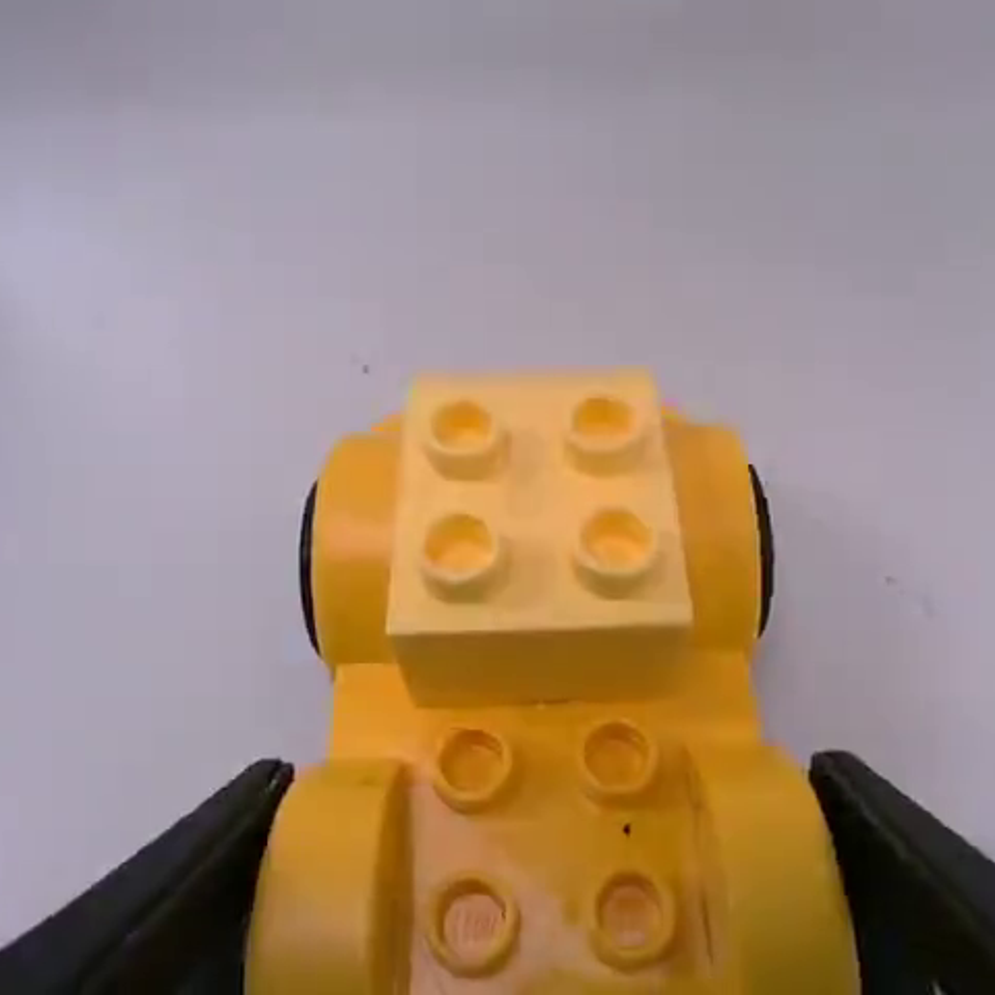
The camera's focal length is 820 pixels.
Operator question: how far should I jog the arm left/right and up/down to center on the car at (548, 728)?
0.1 cm to the left, 1.4 cm up.
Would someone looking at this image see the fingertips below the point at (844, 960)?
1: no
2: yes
1
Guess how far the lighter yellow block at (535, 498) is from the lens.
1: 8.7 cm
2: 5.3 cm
1
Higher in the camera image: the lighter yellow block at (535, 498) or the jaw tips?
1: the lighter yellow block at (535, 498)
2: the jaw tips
1
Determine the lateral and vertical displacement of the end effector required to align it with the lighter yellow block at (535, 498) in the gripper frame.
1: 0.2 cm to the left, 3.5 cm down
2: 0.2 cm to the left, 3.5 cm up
2
